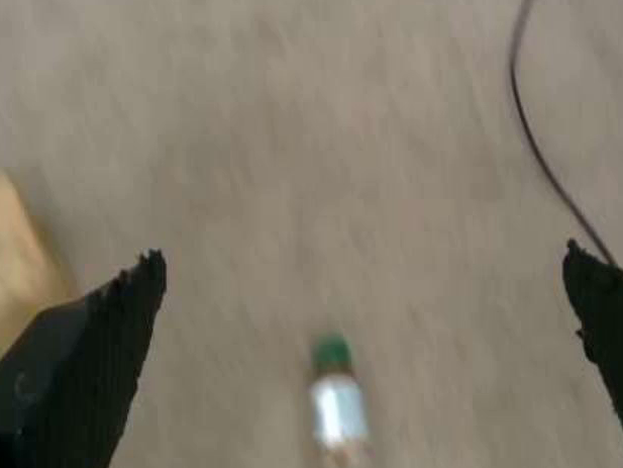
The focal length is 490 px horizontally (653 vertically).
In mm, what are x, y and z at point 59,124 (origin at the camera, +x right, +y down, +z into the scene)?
(-340, -110, 683)

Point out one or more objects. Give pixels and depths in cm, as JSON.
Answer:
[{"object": "bottle", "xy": [339, 413], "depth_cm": 46.5}]

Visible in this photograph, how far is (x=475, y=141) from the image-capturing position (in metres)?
0.709

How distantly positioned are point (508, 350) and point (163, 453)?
39.2cm

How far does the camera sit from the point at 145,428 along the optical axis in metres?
0.504

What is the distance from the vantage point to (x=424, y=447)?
0.508 m

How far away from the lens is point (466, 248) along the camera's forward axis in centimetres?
62.5

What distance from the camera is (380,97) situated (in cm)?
74.0

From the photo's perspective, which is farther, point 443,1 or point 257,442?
point 443,1

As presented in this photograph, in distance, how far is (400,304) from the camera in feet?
1.911

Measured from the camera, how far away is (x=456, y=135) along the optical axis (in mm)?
711

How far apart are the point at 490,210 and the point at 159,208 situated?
1.417 ft

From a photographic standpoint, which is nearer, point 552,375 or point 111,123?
point 552,375

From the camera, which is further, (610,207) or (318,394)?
(610,207)

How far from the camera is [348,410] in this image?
0.471m

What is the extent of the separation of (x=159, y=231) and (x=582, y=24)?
74.2 centimetres

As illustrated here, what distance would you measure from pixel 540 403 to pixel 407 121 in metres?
0.343

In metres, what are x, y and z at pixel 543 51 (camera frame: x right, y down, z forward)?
(0.383, -0.225, 0.807)
